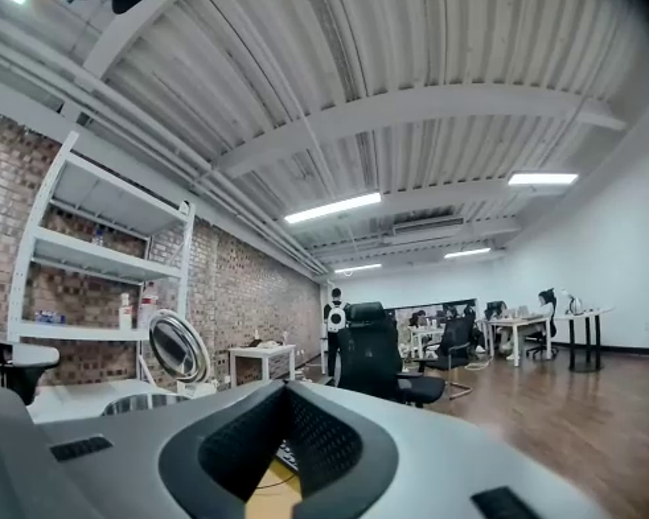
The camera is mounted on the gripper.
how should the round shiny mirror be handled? hold it gently by the rim so the shiny face doesn't get smudged or scratched.
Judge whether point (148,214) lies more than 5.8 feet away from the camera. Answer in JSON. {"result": false}
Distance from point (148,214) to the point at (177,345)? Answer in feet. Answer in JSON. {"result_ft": 4.4}
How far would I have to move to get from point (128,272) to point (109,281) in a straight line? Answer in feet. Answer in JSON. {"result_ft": 1.0}
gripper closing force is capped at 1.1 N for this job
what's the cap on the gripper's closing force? 1.1 N
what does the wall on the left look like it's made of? brick
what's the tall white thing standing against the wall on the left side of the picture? it's a white shelving unit with a few items on it.
